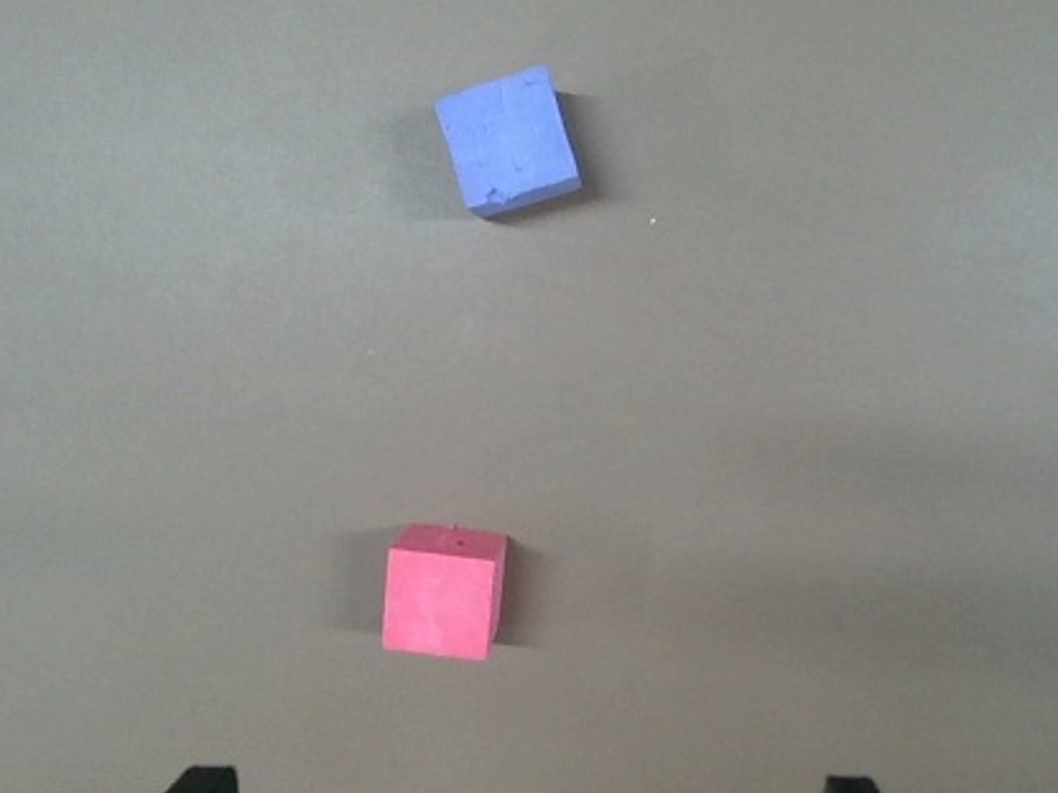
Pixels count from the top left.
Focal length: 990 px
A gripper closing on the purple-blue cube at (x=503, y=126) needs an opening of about 6 cm.
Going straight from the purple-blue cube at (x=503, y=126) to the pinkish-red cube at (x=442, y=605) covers 26 cm.
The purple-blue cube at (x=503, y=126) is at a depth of 51 cm.
